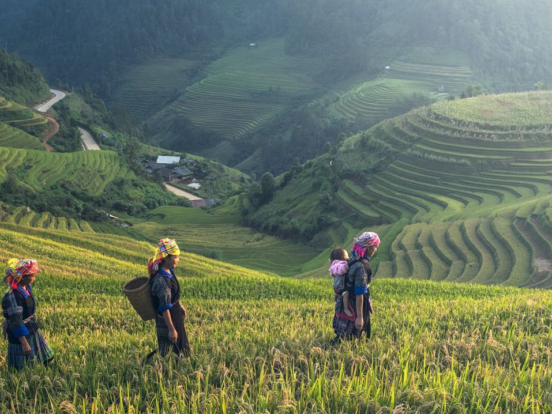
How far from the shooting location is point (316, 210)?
42.8 meters

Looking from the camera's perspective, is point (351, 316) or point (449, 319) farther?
point (449, 319)

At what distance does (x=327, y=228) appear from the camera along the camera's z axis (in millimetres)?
40310

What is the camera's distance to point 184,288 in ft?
44.0

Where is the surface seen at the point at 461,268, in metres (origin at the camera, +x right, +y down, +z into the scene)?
(8.18, 2.73, 25.07)

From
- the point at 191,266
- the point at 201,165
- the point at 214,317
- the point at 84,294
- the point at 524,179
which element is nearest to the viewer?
the point at 214,317

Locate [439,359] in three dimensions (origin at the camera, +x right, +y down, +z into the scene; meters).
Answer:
(1.68, 1.57, 5.88)

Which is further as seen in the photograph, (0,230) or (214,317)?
(0,230)

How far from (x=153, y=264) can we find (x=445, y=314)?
4667mm

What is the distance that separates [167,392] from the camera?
16.3 feet

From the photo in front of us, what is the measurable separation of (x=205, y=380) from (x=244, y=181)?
224ft

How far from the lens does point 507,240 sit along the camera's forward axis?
26.6 metres

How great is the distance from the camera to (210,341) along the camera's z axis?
6970mm

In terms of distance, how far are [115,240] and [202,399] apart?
1916cm

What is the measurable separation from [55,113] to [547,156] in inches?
2334

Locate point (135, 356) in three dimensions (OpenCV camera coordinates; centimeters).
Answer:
(-154, 163, 632)

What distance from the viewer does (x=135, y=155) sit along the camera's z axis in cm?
6430

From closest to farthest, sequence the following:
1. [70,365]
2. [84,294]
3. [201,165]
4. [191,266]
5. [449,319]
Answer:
1. [70,365]
2. [449,319]
3. [84,294]
4. [191,266]
5. [201,165]

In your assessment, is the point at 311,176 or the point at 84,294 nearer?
the point at 84,294

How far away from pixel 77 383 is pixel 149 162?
64.2 m

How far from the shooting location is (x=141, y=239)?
34.6m

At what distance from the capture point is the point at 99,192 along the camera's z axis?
48.8 meters

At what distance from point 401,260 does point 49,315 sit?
20.4m
